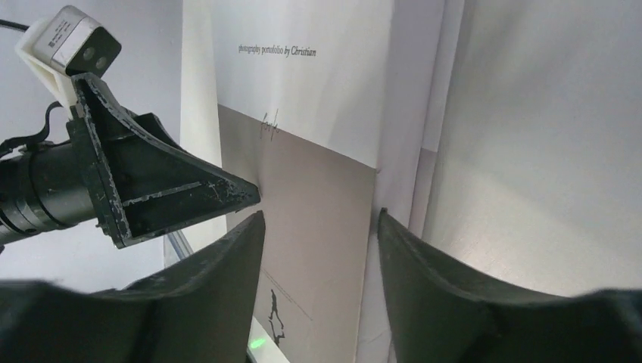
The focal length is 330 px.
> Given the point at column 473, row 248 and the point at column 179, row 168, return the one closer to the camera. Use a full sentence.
Looking at the point at column 473, row 248 and the point at column 179, row 168, what sits nearer the lens is the point at column 473, row 248.
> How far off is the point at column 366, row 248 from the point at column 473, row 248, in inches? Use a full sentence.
The distance from the point at column 473, row 248 to the point at column 366, row 248 is 2 inches.
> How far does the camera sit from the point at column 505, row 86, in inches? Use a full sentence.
The camera depth at the point at column 505, row 86 is 5 inches.
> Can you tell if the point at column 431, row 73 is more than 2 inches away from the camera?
yes
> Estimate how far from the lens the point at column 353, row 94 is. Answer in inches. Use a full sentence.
The point at column 353, row 94 lies at roughly 5 inches from the camera.
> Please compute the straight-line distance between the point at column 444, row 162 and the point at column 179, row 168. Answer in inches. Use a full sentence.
The point at column 179, row 168 lies at a distance from the point at column 444, row 162 of about 6 inches.
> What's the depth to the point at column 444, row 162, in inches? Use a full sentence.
The point at column 444, row 162 is at a depth of 6 inches.
